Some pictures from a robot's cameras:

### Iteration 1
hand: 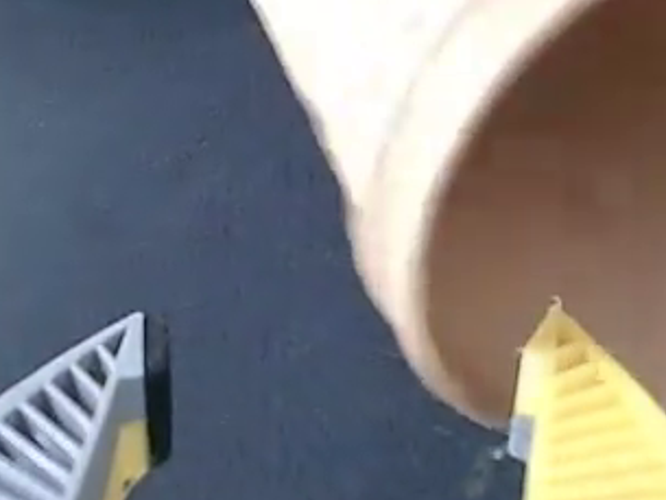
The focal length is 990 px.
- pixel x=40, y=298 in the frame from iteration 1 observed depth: 27 centimeters.

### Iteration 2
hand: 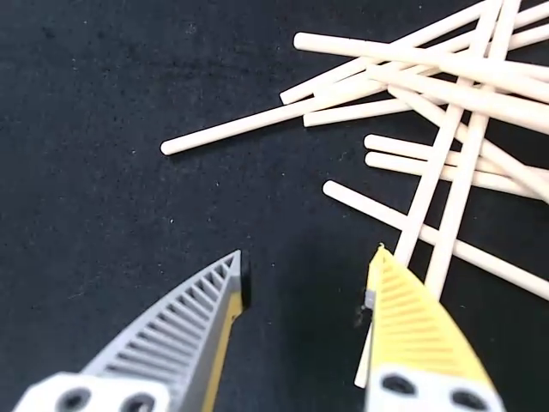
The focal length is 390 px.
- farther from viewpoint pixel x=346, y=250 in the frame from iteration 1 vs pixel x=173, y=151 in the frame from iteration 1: Pixel x=173, y=151 in the frame from iteration 1.
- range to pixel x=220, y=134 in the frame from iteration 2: 17 centimeters.

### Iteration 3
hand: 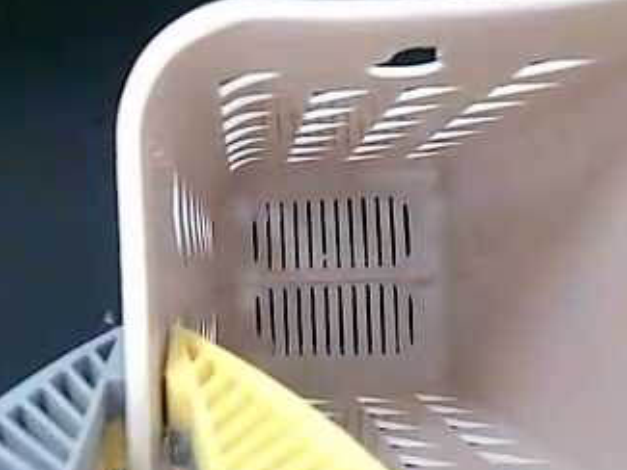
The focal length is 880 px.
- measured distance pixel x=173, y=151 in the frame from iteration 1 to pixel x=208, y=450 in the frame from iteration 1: 9 centimeters.
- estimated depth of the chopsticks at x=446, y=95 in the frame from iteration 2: 14 centimeters.
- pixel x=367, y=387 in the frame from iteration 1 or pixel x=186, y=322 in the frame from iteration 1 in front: Pixel x=367, y=387 in the frame from iteration 1.
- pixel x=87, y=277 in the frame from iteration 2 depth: 16 centimeters.
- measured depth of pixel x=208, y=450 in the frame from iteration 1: 21 centimeters.
